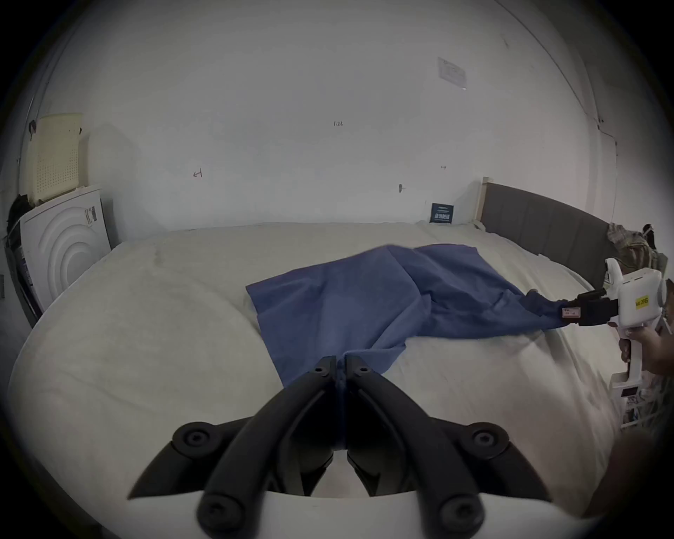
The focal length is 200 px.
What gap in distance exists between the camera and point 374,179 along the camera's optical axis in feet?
2.951

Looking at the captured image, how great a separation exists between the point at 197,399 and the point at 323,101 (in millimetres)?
1044

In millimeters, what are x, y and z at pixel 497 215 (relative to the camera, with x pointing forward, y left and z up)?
(885, -924, 315)

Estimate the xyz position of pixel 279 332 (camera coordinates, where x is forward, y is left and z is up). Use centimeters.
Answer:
(25.7, 7.9, -8.5)

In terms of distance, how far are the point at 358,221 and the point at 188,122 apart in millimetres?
993

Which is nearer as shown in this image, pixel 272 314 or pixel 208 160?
pixel 272 314

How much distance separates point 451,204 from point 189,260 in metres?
1.300

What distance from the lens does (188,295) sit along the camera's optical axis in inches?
12.44

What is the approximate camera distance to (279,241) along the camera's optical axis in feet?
2.001

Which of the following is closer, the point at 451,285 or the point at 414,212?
the point at 451,285

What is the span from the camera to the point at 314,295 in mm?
310

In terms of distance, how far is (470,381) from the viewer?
19.8 centimetres

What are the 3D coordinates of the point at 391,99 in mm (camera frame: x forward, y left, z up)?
(720, -263, 832)

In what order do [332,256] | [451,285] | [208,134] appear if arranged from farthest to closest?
1. [208,134]
2. [332,256]
3. [451,285]

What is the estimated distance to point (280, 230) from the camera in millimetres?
728

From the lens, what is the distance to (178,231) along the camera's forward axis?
2.350ft

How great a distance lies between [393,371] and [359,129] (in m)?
0.956

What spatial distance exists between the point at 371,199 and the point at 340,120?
0.416m

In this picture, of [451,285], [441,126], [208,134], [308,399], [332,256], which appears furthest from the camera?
[441,126]

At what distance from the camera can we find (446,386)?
196mm

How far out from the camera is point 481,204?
1.006 m

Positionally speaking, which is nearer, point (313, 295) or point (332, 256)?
point (313, 295)

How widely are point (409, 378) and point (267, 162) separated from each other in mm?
914
